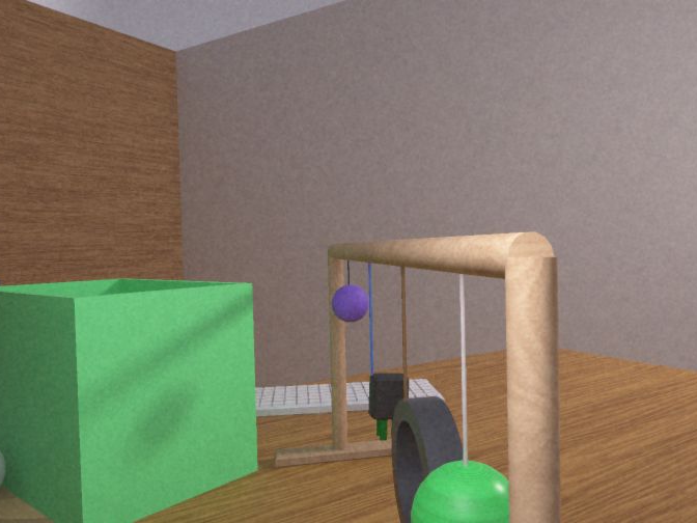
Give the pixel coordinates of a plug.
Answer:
(385,398)

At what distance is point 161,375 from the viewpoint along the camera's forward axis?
574mm

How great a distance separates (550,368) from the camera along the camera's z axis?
0.198 meters

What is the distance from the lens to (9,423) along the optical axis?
625mm

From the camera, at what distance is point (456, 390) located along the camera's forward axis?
99.3cm

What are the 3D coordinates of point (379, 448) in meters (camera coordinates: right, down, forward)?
(0.038, 0.230, 0.692)

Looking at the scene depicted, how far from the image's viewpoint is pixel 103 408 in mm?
530

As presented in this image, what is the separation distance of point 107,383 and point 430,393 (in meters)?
0.534

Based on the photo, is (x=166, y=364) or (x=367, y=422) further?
(x=367, y=422)

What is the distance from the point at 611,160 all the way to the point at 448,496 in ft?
8.898

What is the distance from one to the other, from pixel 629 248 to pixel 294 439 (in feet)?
7.590

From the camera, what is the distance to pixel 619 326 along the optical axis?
8.627 feet

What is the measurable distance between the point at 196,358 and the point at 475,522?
413 millimetres

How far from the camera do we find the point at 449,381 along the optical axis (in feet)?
3.486

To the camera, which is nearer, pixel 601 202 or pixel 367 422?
pixel 367 422

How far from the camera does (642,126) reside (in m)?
2.545

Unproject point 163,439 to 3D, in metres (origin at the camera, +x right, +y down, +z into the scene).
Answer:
(-0.186, 0.179, 0.576)
